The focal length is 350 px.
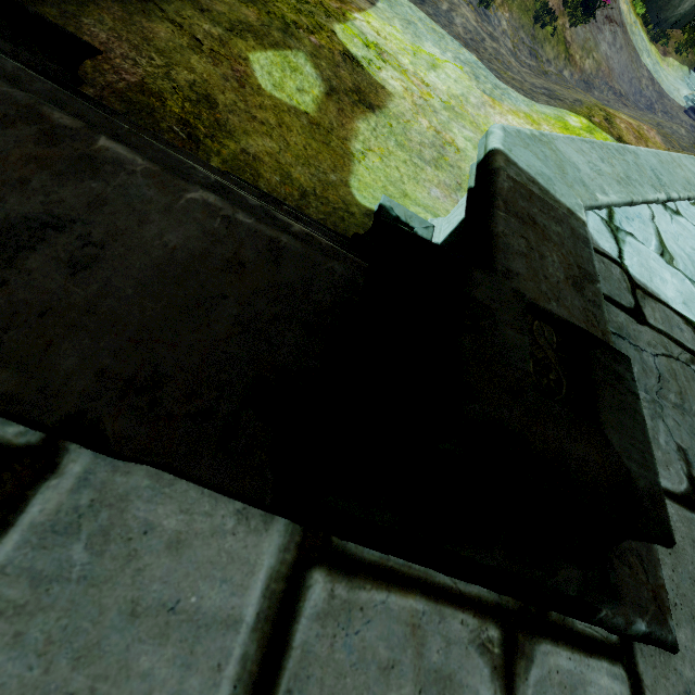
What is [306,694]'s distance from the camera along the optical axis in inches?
24.5

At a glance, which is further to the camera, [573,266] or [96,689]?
[573,266]

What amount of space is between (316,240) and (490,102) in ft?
20.8

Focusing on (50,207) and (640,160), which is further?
(640,160)

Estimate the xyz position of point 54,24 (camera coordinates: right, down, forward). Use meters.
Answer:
(-1.38, -1.52, 1.64)

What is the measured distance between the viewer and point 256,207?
1.18 meters

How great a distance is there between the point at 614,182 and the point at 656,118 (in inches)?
564

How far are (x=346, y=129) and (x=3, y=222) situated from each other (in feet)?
10.2

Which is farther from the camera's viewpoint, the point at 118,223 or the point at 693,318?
the point at 693,318

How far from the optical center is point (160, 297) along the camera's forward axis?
2.61 feet

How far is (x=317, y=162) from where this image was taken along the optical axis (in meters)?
2.76

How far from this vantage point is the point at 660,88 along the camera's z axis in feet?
49.0

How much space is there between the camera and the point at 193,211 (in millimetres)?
938

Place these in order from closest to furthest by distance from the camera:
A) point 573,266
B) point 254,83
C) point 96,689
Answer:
point 96,689, point 573,266, point 254,83

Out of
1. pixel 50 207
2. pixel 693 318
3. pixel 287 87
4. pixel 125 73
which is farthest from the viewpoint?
pixel 287 87

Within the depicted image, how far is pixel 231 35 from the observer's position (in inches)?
106

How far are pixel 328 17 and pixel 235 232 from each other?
4.82 metres

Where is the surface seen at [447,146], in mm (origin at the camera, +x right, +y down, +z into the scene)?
(1187, -2380, 4105)

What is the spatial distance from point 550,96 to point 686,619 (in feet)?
32.3

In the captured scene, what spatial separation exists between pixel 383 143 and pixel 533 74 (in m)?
8.92

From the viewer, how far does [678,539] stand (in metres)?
1.21

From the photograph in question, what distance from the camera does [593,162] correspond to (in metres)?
2.67

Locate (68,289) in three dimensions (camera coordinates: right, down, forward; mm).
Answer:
(-579, -121, 723)
